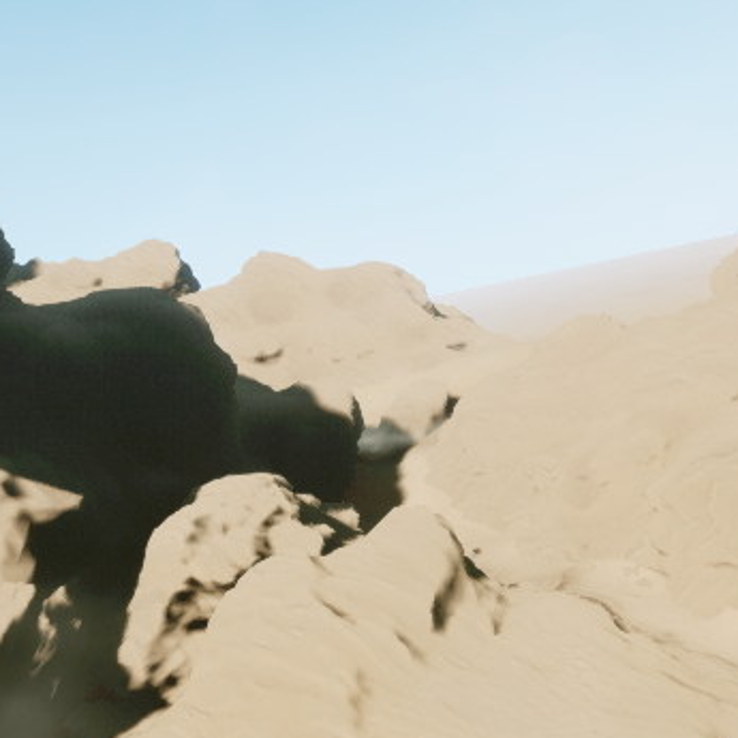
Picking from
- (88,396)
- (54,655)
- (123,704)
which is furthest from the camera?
(88,396)

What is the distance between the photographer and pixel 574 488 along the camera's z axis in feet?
171

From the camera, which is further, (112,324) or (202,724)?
(112,324)

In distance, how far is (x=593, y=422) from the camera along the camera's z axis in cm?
5139

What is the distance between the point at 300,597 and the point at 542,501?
31.0 metres

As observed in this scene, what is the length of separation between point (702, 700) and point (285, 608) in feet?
56.3

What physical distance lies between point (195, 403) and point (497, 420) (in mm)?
27501

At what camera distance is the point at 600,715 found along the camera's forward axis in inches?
919

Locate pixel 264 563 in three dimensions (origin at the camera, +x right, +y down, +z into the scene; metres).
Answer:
(-5.08, 9.68, 32.92)

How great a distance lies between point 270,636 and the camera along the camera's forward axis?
27.8 metres

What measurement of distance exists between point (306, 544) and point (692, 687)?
27406 millimetres

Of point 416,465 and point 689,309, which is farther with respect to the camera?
point 416,465

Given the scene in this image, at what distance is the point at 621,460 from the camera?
4792 centimetres

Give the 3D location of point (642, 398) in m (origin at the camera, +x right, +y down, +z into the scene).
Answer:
(19.64, 2.39, 48.28)

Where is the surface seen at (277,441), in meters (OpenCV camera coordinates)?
(-10.22, 8.61, 76.87)

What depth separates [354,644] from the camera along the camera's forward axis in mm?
26729

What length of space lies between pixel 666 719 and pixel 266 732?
578 inches

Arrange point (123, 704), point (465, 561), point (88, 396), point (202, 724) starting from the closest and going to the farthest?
1. point (202, 724)
2. point (465, 561)
3. point (123, 704)
4. point (88, 396)

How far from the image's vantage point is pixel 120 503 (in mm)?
52990

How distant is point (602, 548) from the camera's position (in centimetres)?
4818

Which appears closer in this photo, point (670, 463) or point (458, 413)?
point (670, 463)

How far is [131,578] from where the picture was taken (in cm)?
4959

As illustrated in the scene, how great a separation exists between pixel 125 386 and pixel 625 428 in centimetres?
4242
